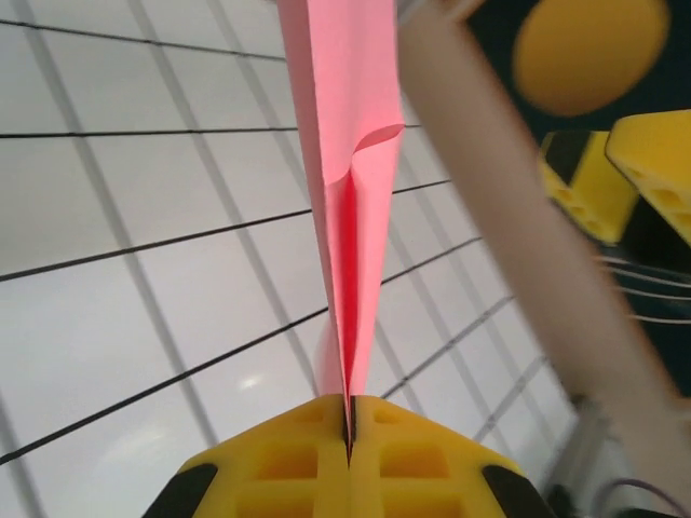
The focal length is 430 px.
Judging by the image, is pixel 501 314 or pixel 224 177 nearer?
pixel 224 177

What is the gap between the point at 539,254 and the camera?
688 millimetres

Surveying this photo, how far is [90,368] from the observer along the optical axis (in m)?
0.267

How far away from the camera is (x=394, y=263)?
1.647ft

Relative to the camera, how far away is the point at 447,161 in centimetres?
69.8

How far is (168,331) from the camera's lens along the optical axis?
307mm

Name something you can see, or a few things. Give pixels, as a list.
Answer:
- sheet [352, 206]

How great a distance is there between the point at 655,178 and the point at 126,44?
1.383 feet

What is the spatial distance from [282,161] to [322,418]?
1.318 ft

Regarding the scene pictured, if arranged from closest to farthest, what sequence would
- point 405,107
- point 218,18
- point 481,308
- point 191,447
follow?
point 191,447 → point 218,18 → point 481,308 → point 405,107

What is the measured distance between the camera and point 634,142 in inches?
6.02

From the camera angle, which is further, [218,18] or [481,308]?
[481,308]

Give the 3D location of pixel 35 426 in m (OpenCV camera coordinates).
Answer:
(-0.175, 0.094, 0.239)

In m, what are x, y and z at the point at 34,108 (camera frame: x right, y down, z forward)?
(-0.227, -0.112, 0.309)

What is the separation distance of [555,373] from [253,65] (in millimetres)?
599

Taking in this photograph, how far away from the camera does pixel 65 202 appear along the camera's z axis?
297 millimetres

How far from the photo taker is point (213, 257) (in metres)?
0.354

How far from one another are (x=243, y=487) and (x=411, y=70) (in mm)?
804
